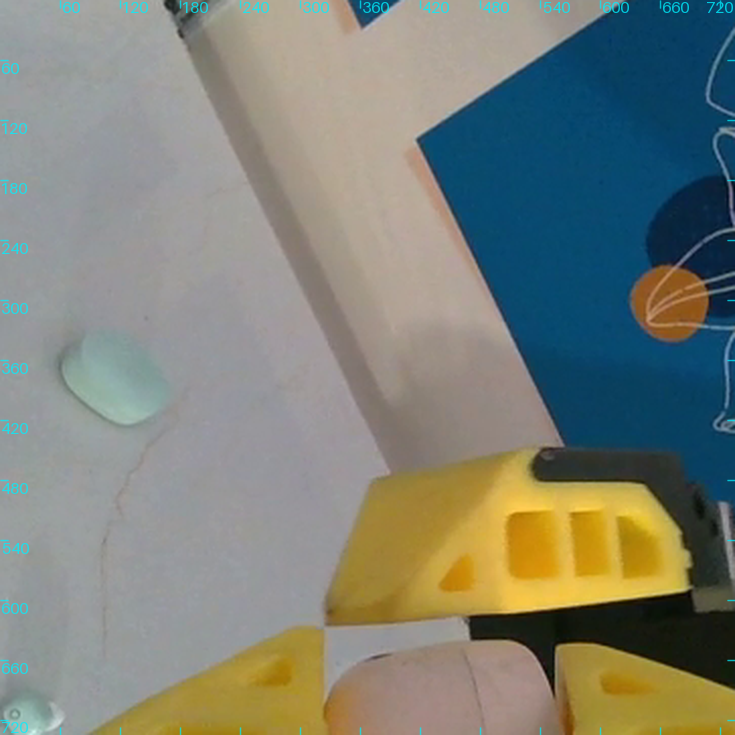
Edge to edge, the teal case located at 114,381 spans 60mm.
